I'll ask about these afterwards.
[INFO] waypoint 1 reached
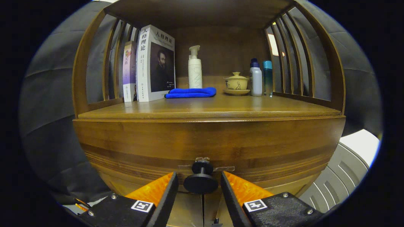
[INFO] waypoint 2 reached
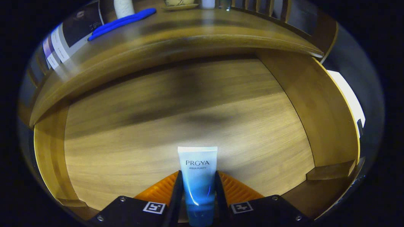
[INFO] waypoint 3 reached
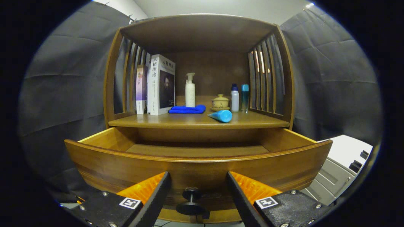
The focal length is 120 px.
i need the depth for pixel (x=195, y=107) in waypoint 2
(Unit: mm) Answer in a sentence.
The depth of pixel (x=195, y=107) in waypoint 2 is 182 mm.
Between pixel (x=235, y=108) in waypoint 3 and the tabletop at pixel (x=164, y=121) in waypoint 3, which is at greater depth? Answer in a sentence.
Seen from the camera, of pixel (x=235, y=108) in waypoint 3 and the tabletop at pixel (x=164, y=121) in waypoint 3 the further one is pixel (x=235, y=108) in waypoint 3.
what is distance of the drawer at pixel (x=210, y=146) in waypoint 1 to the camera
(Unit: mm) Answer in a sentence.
The estimated depth of the drawer at pixel (x=210, y=146) in waypoint 1 from the camera is 138 mm.
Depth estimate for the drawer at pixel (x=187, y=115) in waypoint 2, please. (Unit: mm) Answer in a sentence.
In camera coordinates, the drawer at pixel (x=187, y=115) in waypoint 2 has a depth of 176 mm.
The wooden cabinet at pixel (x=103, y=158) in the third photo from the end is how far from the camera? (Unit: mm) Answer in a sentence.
From the look of it, the wooden cabinet at pixel (x=103, y=158) in the third photo from the end is 159 mm from the camera.
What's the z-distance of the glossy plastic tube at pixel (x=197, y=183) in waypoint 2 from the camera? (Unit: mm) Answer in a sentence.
From the look of it, the glossy plastic tube at pixel (x=197, y=183) in waypoint 2 is 118 mm from the camera.
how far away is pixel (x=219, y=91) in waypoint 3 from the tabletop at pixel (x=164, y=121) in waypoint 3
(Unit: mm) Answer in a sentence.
The tabletop at pixel (x=164, y=121) in waypoint 3 and pixel (x=219, y=91) in waypoint 3 sit about 399 mm from each other.
